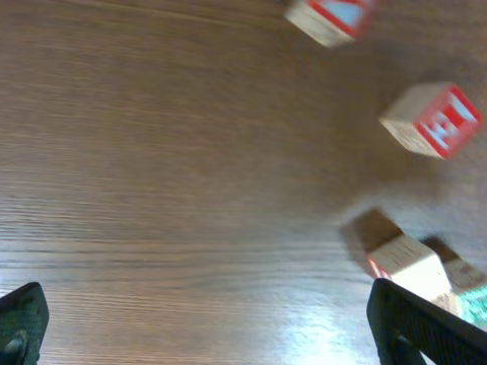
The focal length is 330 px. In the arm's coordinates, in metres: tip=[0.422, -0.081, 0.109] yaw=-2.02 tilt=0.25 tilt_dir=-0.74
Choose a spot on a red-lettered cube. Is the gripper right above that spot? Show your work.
Red-lettered cube: at (433, 121)
Where the gripper would land: (195, 196)
Error right in the image ≈ 0.129 m
Error up in the image ≈ 0.049 m
Image right, in the arm's axes = (cos(yaw), sin(yaw)) = (cos(-2.02), sin(-2.02)) = (-0.434, -0.901)
Image up, in the arm's axes = (-sin(yaw), cos(yaw)) = (0.901, -0.434)
Move = error right × image right + error up × image up = 0.129 × (-0.434, -0.901) + 0.049 × (0.901, -0.434) = (-0.012, -0.137) m
New position = tip + move = (0.422, -0.081) + (-0.012, -0.137) = (0.410, -0.218) m
Distance to move = √((-0.012)² + (-0.137)²) = 0.138 m
Lined up (within 0.02 m)? 0.138 ≥ 0.02, so no
